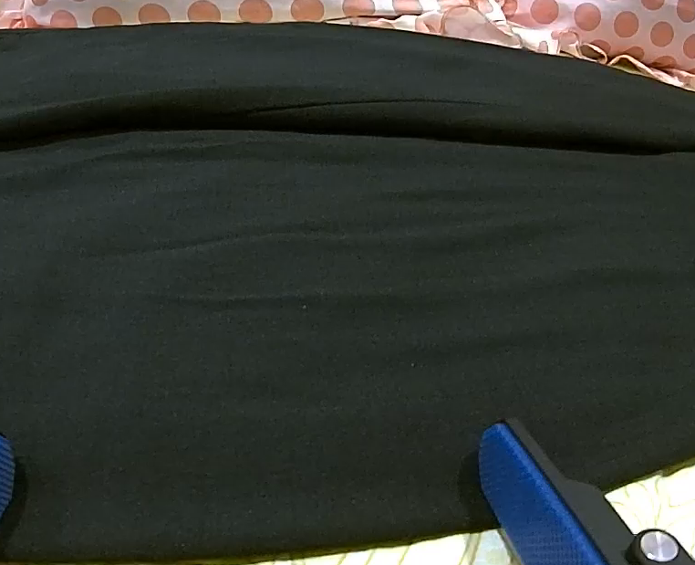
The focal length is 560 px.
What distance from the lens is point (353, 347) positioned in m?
0.143

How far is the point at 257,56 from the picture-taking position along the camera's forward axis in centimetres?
32.6

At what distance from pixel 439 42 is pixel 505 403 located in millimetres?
337

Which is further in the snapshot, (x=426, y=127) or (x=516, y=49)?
(x=516, y=49)

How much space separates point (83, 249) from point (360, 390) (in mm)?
99

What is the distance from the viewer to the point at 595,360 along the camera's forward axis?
148mm

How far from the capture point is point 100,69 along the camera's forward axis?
28.4 cm

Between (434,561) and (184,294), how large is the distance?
0.097 m

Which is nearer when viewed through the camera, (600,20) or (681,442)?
(681,442)

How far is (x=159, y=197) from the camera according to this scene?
0.192m

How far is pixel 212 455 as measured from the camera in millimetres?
112

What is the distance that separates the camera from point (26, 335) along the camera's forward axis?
13.1cm

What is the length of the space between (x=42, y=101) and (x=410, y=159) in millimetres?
180

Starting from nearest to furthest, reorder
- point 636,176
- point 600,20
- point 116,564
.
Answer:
point 116,564
point 636,176
point 600,20

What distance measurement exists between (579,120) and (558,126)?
23 mm

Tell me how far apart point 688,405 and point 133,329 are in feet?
0.511

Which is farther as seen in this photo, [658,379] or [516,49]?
[516,49]

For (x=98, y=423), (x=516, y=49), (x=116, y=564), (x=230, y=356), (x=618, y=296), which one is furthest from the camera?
(x=516, y=49)

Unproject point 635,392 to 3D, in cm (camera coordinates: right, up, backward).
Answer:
(8.1, -3.0, -13.9)

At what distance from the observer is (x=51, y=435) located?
4.28 inches

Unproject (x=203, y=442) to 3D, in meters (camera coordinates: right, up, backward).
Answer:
(-0.030, -0.034, -0.114)

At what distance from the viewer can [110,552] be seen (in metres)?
0.091

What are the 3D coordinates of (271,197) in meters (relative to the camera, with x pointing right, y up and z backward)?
(-0.027, 0.031, -0.201)
